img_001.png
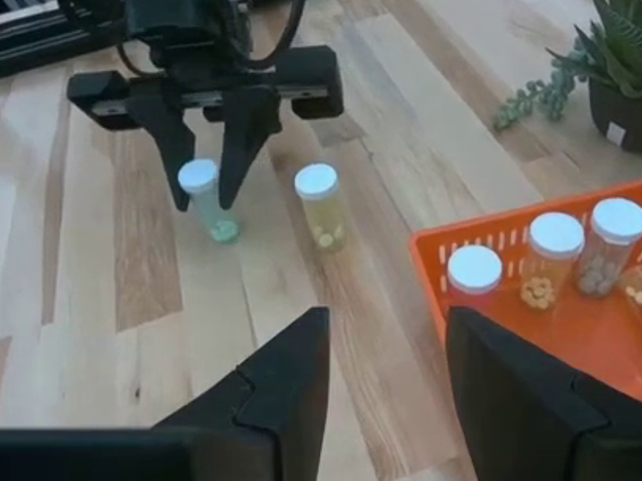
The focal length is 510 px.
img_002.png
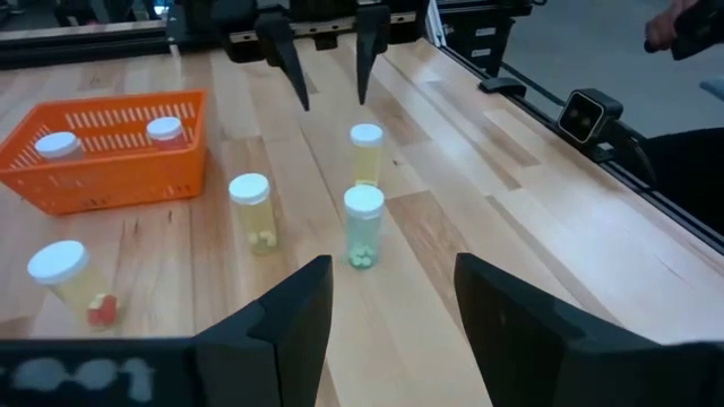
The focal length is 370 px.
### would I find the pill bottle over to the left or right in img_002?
Left

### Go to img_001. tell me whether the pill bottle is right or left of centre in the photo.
Left

